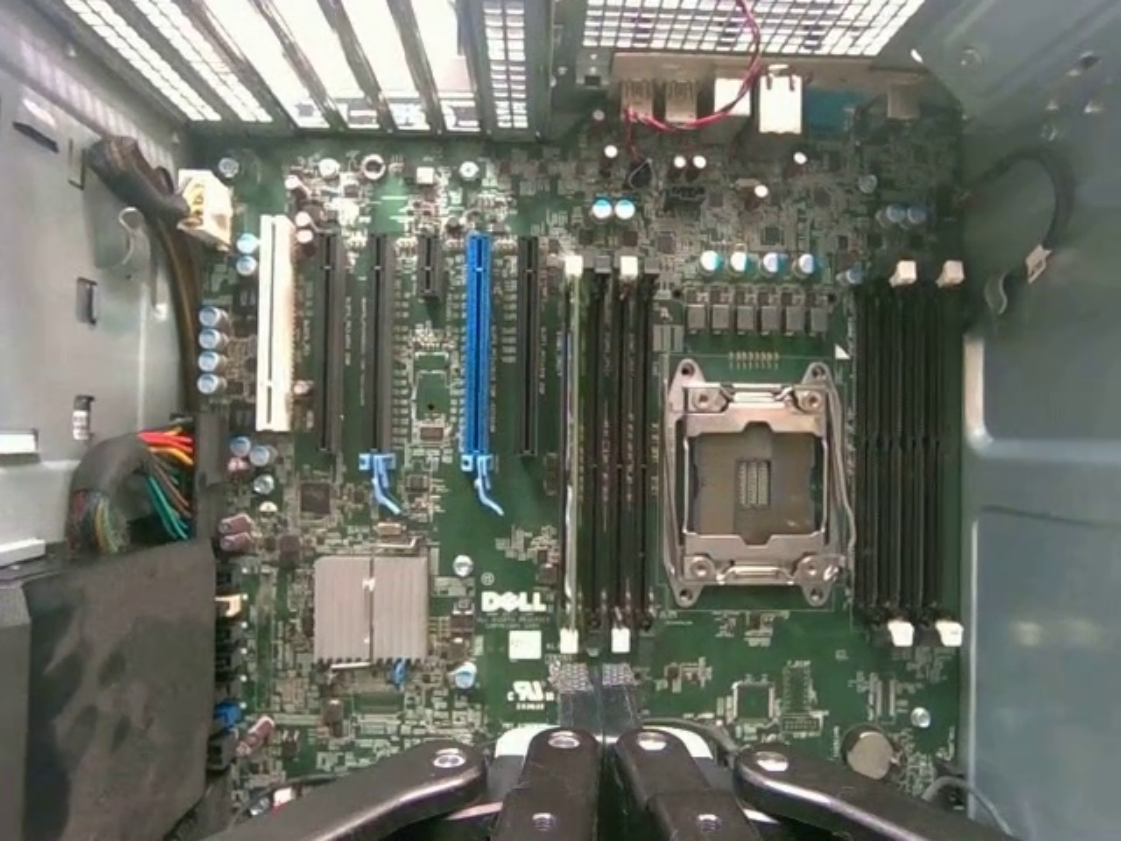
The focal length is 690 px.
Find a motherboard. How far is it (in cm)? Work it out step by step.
Pixel: (538, 389)
Edge pixels: (230, 450), (950, 450)
Span in the image = 950 - 230 = 720 px
True span ≈ 30.1 cm
Distance from the camera = focal length * true span / span in the image = 690 * 30.1 / 720 = 28.8 cm
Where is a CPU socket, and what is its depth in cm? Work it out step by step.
Pixel: (748, 472)
Edge pixels: (753, 384), (753, 584)
Span in the image = 584 - 384 = 200 px
True span ≈ 8.3 cm
Distance from the camera = focal length * true span / span in the image = 690 * 8.3 / 200 = 28.6 cm
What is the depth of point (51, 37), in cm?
20.8
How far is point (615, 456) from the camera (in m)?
0.288
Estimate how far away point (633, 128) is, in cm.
28.6
